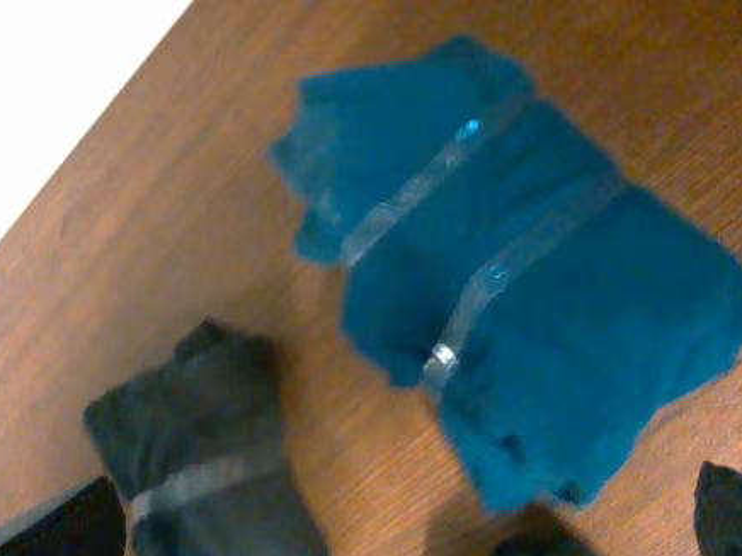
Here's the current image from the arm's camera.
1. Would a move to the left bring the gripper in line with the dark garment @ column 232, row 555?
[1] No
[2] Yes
2
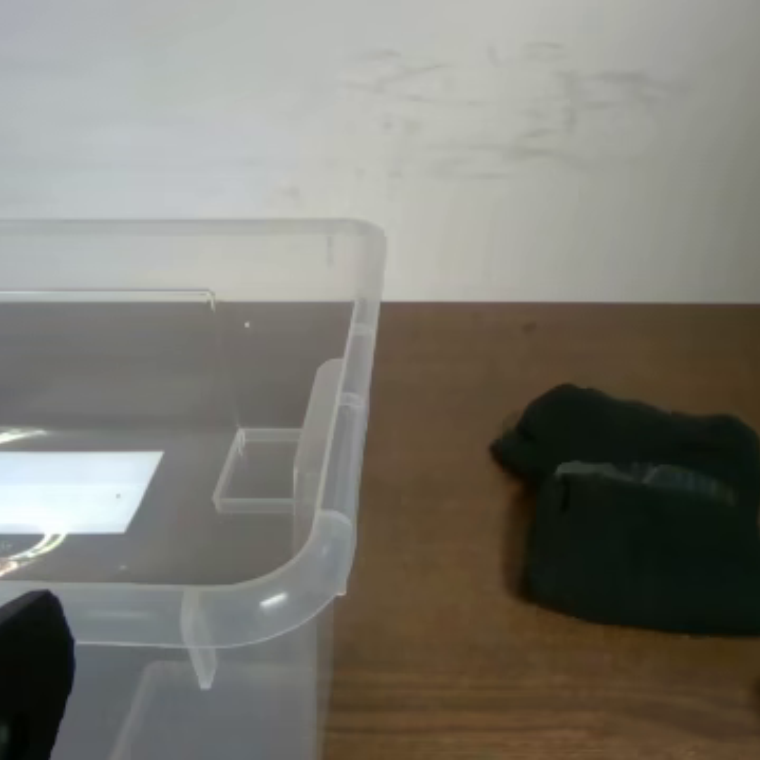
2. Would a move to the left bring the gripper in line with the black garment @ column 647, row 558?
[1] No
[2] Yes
1
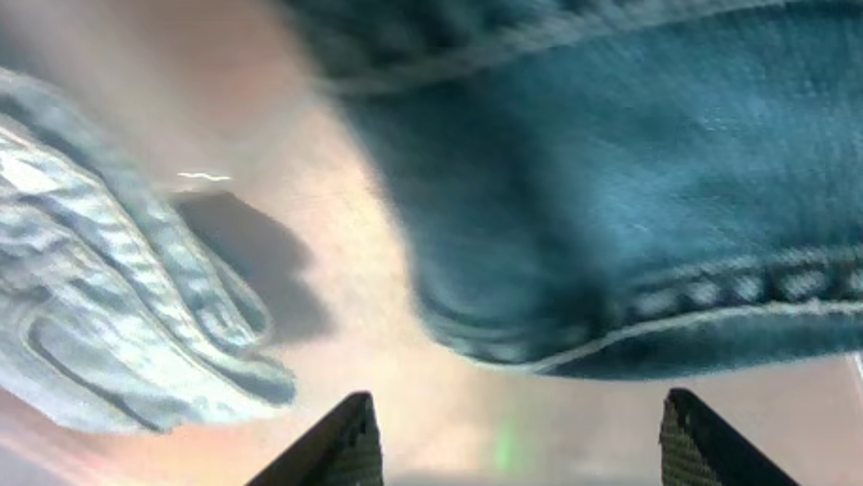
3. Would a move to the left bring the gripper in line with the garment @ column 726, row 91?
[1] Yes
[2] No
2
